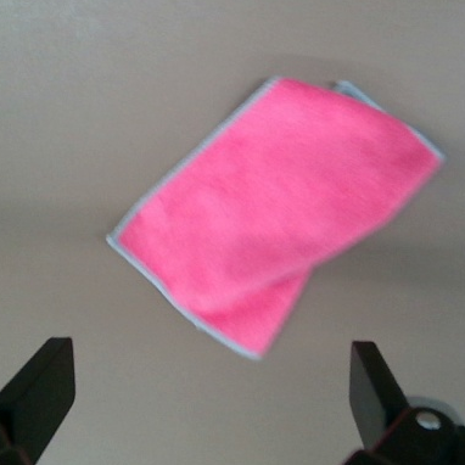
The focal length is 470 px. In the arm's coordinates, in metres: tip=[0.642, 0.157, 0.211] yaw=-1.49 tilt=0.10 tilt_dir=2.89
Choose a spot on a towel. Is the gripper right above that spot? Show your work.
Towel: at (311, 166)
Spot straight below the gripper: (239, 200)
Error right in the image ≈ 0.054 m
Error up in the image ≈ 0.028 m
Image right, in the arm's axes = (cos(yaw), sin(yaw)) = (cos(-1.49), sin(-1.49)) = (0.081, -0.997)
Image up, in the arm's axes = (-sin(yaw), cos(yaw)) = (0.997, 0.081)
Move = error right × image right + error up × image up = 0.054 × (0.081, -0.997) + 0.028 × (0.997, 0.081) = (0.032, -0.052) m
Target = tip + move = (0.642, 0.157) + (0.032, -0.052) = (0.674, 0.105) m
Distance to move = √(0.032² + (-0.052)²) = 0.061 m
Lined up (within 0.02 m)? 0.061 ≥ 0.02, so no
